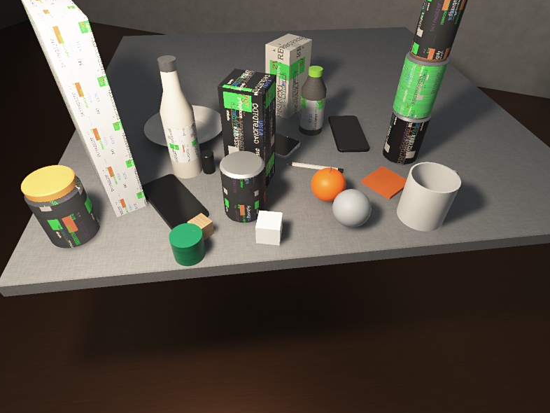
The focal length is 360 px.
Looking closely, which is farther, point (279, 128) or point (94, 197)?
point (279, 128)

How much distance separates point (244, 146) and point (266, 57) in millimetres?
314

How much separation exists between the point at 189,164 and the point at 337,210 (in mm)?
308

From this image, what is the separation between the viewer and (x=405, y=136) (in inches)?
28.47

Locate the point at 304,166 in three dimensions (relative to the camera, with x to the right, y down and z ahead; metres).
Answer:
(0.063, -0.083, 0.756)

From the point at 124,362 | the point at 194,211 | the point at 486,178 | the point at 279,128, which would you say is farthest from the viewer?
the point at 124,362

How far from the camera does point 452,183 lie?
61.8 cm

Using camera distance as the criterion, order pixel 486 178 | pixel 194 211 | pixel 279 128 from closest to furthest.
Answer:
pixel 194 211 → pixel 486 178 → pixel 279 128

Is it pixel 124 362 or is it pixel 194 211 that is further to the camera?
pixel 124 362

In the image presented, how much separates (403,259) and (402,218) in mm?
824

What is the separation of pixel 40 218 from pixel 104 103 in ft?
0.66

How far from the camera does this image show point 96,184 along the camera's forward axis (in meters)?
0.72

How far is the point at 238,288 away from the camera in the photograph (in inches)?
51.16

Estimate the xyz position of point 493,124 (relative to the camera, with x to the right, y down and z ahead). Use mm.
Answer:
(548, -204, 899)

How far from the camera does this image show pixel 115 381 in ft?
3.48

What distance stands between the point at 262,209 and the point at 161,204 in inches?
7.43

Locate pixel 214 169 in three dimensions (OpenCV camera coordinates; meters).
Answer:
(-0.126, -0.076, 0.743)

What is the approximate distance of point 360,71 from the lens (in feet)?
3.69

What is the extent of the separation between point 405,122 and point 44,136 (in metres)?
2.03

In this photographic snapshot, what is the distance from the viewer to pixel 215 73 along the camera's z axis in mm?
1100

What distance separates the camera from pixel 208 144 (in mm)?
822

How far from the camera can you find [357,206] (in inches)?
23.35
